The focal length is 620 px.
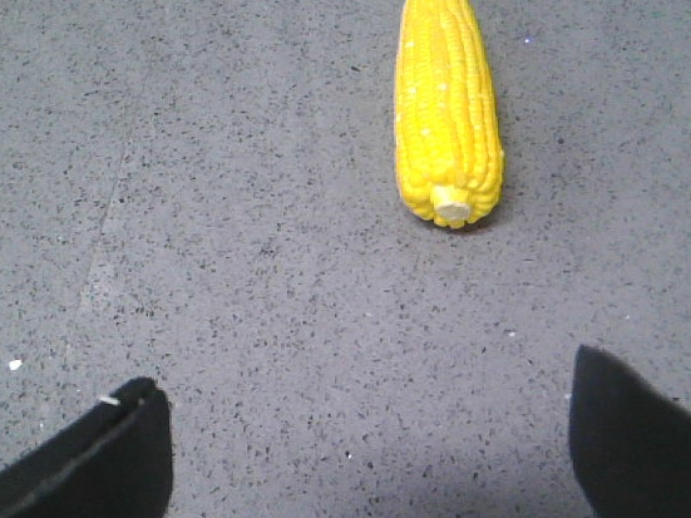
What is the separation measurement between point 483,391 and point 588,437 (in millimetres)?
155

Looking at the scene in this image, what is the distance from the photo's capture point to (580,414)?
11.3 centimetres

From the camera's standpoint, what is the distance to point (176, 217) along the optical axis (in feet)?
1.029

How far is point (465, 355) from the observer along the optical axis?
27.0 centimetres

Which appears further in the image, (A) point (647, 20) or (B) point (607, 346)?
(A) point (647, 20)

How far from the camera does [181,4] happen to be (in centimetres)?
39.9

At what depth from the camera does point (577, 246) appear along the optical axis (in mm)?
296

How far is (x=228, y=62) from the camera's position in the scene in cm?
37.0

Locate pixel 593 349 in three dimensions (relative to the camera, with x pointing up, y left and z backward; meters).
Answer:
(-0.039, -0.108, -0.269)

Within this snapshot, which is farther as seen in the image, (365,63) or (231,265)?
(365,63)

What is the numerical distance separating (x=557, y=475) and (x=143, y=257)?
0.684 feet

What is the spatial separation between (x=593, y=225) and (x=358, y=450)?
15.9 cm

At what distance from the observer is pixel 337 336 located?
0.909ft

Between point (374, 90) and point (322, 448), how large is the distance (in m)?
0.203

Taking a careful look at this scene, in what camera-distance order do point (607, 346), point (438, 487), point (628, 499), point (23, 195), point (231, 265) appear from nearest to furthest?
point (628, 499) → point (438, 487) → point (607, 346) → point (231, 265) → point (23, 195)

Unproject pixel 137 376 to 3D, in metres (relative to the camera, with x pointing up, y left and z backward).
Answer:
(-0.051, 0.090, -0.272)

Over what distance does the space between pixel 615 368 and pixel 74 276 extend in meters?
0.258

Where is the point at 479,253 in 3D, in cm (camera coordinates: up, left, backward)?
(0.2, -6.5, -29.6)

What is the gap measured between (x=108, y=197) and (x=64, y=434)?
0.248m

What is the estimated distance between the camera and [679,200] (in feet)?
1.008

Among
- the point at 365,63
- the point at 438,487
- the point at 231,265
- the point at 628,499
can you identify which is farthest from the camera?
the point at 365,63

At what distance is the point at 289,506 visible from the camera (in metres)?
0.242
